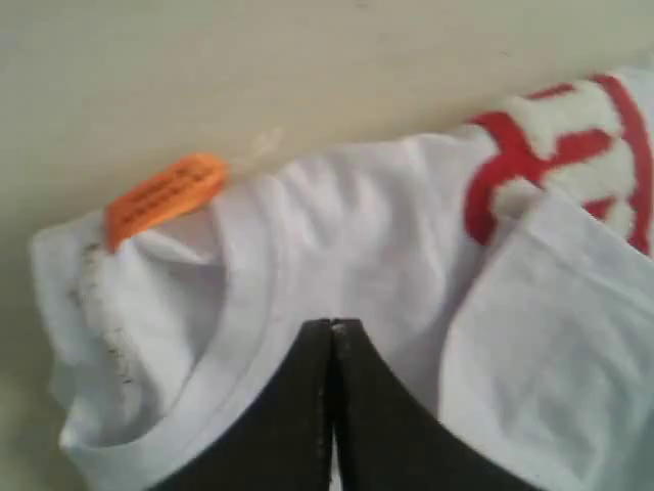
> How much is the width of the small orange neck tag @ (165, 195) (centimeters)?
Roughly 1.7 cm.
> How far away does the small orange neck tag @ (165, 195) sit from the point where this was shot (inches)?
Roughly 7.1 in.
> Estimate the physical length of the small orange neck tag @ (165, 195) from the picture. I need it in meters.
Roughly 0.048 m.
